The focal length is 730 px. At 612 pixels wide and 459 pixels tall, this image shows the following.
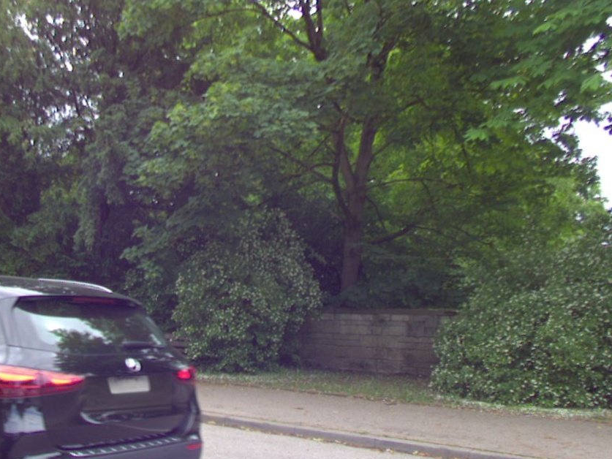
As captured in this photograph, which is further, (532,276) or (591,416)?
(532,276)

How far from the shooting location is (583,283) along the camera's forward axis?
37.8ft

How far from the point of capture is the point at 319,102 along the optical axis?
36.8 feet

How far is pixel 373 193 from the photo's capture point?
1825 centimetres

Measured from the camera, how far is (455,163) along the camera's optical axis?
1879cm

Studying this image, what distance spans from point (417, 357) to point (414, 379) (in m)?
0.84

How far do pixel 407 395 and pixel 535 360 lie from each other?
6.23ft

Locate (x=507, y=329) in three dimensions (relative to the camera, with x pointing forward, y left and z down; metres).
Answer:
(11.44, -2.84, 1.43)

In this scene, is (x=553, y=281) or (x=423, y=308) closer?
(x=553, y=281)

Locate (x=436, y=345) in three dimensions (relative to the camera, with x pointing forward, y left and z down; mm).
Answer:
(14700, -2421, 2165)

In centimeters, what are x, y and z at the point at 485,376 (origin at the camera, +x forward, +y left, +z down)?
(1153, -257, 213)

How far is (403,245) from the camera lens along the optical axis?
18.3 m

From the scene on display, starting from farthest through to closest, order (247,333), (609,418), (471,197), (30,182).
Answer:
1. (471,197)
2. (30,182)
3. (609,418)
4. (247,333)

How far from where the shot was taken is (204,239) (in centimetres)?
1628

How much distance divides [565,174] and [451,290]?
3.68 meters

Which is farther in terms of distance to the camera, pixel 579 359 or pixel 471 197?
pixel 471 197

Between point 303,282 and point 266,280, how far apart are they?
708mm

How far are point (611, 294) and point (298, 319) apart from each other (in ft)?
17.7

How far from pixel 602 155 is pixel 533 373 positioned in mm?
7101

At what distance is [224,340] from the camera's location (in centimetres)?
341

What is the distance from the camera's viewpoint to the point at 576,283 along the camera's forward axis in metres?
11.4

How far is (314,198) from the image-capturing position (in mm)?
19879

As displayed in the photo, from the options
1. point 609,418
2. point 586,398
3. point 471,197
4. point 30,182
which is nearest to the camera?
point 609,418
